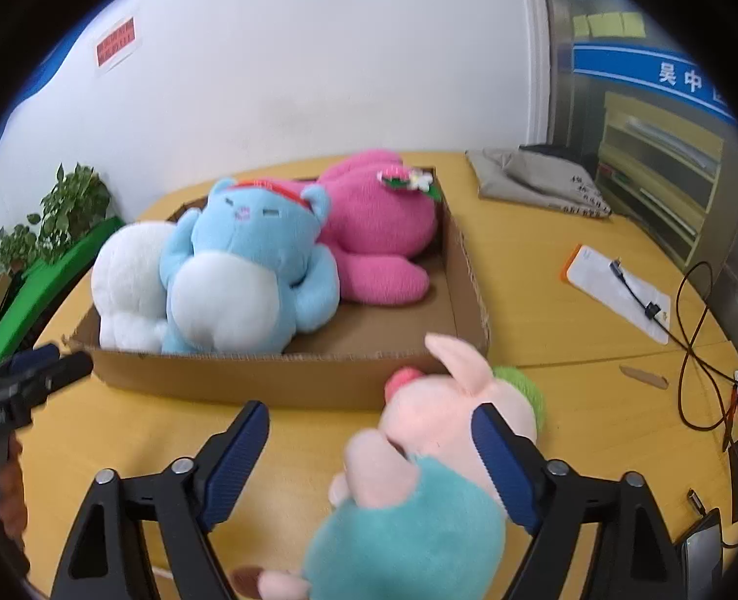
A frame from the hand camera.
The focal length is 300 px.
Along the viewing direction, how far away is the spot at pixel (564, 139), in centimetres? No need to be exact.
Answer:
About 81 cm from the camera.
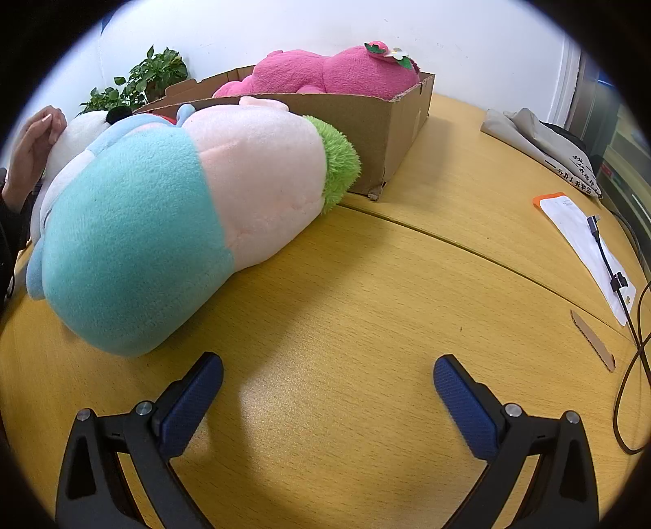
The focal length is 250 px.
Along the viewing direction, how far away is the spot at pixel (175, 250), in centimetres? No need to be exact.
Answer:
About 8 cm from the camera.
